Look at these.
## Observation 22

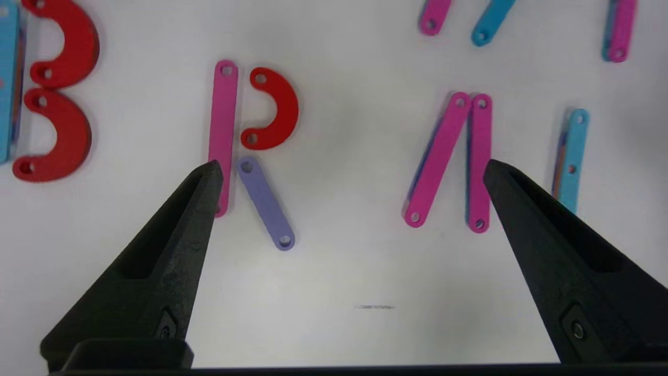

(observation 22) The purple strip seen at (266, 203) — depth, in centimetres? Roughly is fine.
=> 29 cm
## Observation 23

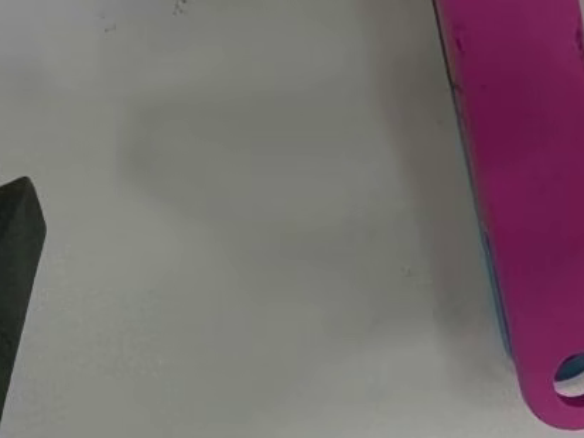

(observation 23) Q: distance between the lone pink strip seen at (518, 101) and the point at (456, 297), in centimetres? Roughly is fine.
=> 4 cm
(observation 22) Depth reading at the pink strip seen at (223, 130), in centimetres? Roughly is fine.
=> 28 cm
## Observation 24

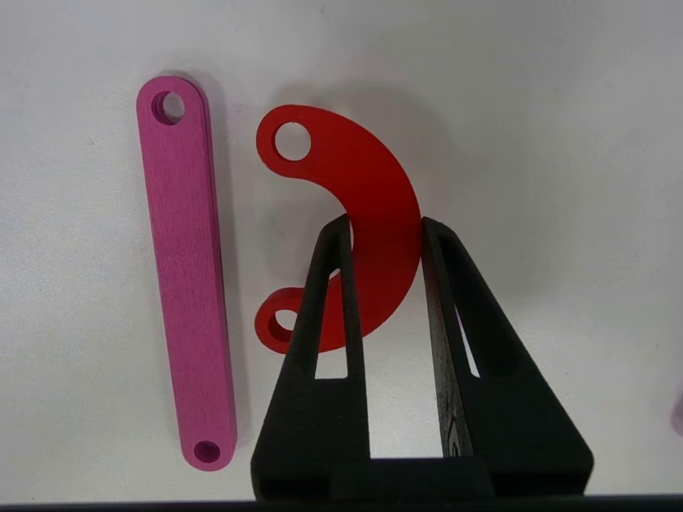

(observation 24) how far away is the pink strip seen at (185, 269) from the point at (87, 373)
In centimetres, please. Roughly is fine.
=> 6 cm
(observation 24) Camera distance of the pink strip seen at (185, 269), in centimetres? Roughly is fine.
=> 14 cm
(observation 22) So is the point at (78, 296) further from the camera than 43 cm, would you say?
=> No
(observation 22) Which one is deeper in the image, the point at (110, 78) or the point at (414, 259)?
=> The point at (414, 259)
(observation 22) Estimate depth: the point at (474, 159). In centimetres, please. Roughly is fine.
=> 31 cm
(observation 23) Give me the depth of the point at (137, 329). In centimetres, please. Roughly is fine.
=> 15 cm
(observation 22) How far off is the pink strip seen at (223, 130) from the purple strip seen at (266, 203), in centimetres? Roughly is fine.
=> 7 cm
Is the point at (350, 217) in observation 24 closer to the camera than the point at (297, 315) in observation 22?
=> Yes
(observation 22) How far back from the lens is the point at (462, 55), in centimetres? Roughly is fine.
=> 32 cm
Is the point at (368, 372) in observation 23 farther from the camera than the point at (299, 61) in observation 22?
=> No
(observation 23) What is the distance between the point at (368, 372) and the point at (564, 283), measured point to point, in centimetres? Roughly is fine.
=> 4 cm
